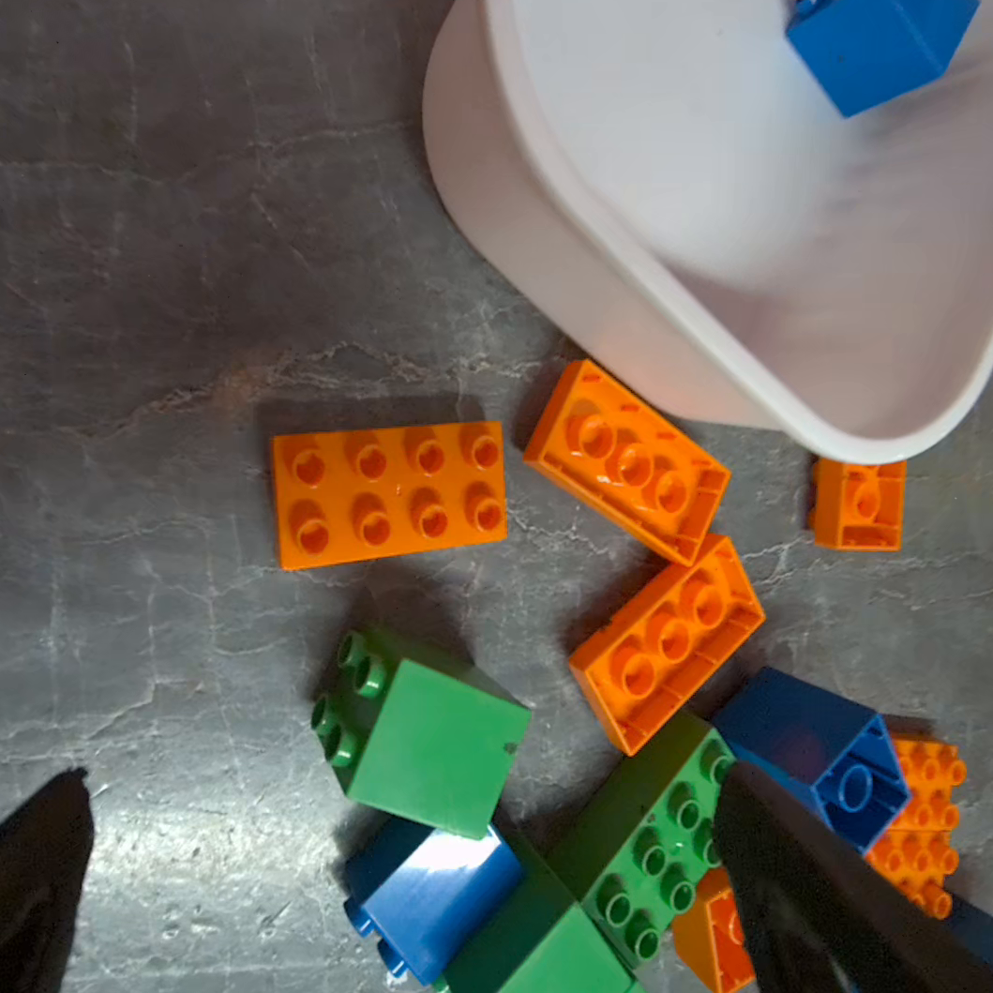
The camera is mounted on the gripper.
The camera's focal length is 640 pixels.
<question>If the gripper visits the orange brick seen at (609, 447) and then comes home, is the outward part of the trip rightward as seen from the wrist camera?</question>
<answer>yes</answer>
<question>To help someone find the orange brick seen at (609, 447), should I tell them to look left of the glossy blue brick seen at (427, 880) in the image?</question>
<answer>no</answer>
<question>If pixel rows were numbered from the bottom of the photo upward, which of the glossy blue brick seen at (427, 880) or the square green lego seen at (414, 720) would sit on a higher-numbered row?</question>
<answer>the square green lego</answer>
